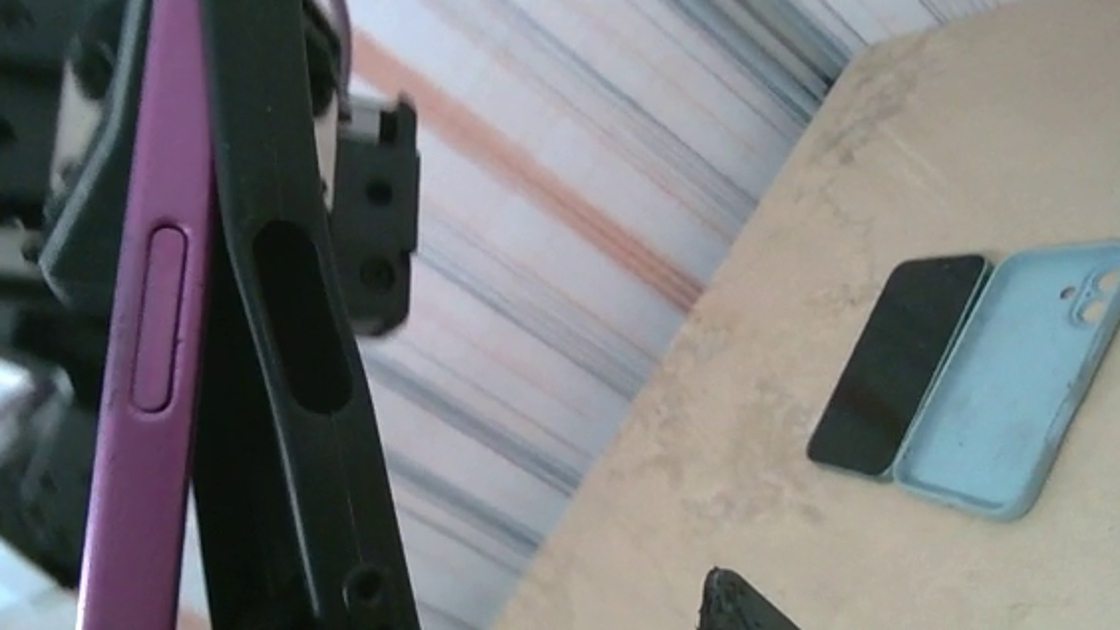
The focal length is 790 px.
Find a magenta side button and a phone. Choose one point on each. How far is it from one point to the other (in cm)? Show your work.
Magenta side button: at (168, 247), depth ≈ 7.2 cm
Phone: at (924, 307), depth ≈ 46.9 cm
Difference in the image plane ≈ 27.9 cm
Depth difference = 46.9 - 7.2 = 39.7 cm
Straight-line distance = √(difference in the image plane² + depth difference²) = √(27.9² + 39.7²) = 48.5 cm
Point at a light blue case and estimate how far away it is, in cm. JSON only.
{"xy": [985, 436], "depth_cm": 39.2}
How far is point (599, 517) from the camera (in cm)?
66.9
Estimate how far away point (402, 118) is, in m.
0.20
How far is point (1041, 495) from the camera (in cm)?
35.6
